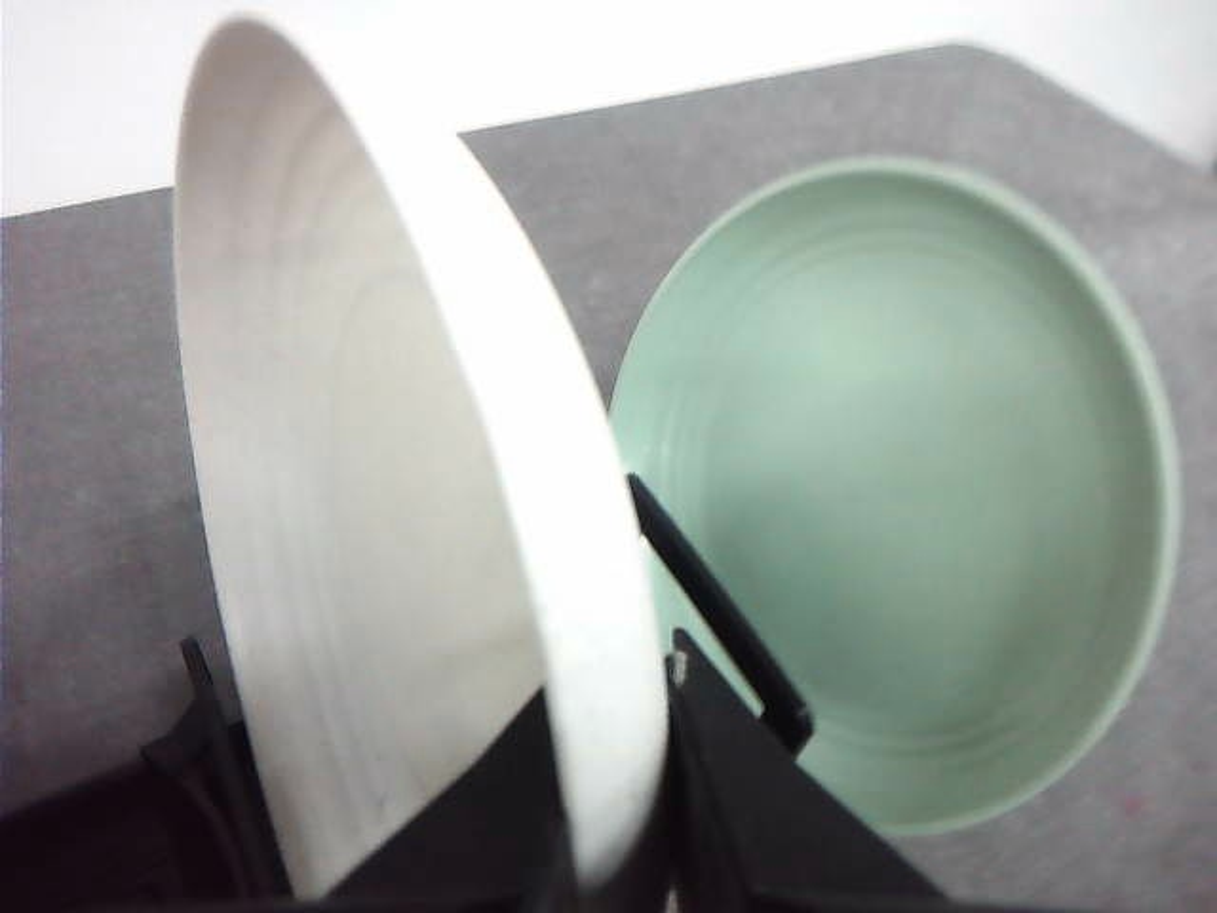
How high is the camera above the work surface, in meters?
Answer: 0.307
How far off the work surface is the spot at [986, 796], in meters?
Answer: 0.080
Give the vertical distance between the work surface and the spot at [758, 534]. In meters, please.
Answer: 0.054
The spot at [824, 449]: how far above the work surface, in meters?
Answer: 0.092
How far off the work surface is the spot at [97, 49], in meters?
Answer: 0.087
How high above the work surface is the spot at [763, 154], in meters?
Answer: 0.000
